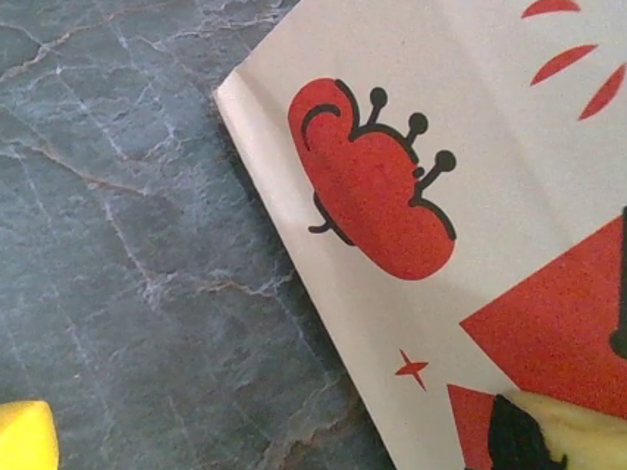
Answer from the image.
**Question:** Let me know the depth of the spot at <303, 403>.
**Answer:** Approx. 123mm

**Question:** Which is nearer in depth, the spot at <33, 454> or the spot at <104, 263>?
**Answer:** The spot at <33, 454>

**Question:** In this picture, how far from the camera is the spot at <411, 340>?
**Answer:** Approx. 109mm

**Question:** Where along the depth axis is the spot at <499, 132>, counting from the camera?
**Answer:** Approx. 89mm

**Question:** Quick one: depth of the spot at <516, 345>?
**Answer:** Approx. 95mm

**Question:** Distance of the spot at <454, 201> from the lens?
**Answer:** Approx. 96mm

